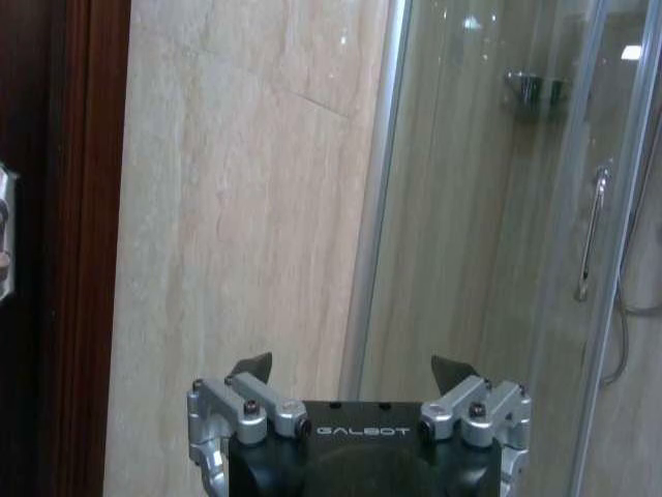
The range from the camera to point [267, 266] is 63.4cm.
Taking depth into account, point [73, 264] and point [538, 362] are 70.0cm apart.
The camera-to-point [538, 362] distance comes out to 56.1cm.
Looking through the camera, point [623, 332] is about 111.5cm away.
